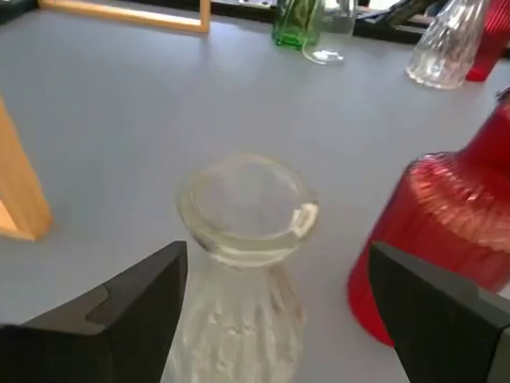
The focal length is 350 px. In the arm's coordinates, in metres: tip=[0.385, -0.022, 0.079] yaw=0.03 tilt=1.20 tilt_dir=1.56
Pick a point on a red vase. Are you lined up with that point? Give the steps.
Red vase: pixel (475, 234)
Going straight down, the gripper lands at: (248, 361)
Error right in the image ≈ 0.071 m
Error up in the image ≈ 0.013 m
Image right, in the arm's axes = (cos(yaw), sin(yaw)) = (cos(0.03), sin(0.03)) = (1.000, 0.030)
Image up, in the arm's axes = (-sin(yaw), cos(yaw)) = (-0.030, 1.000)
Move = error right · image right + error up · image up = 0.071 · (1.000, 0.030) + 0.013 · (-0.030, 1.000) = (0.071, 0.015) m
Target = tip + move = (0.385, -0.022) + (0.071, 0.015) = (0.456, -0.007) m
Distance to move = √(0.071² + 0.015²) = 0.073 m
Lined up (within 0.02 m)? 0.073 ≥ 0.02, so no
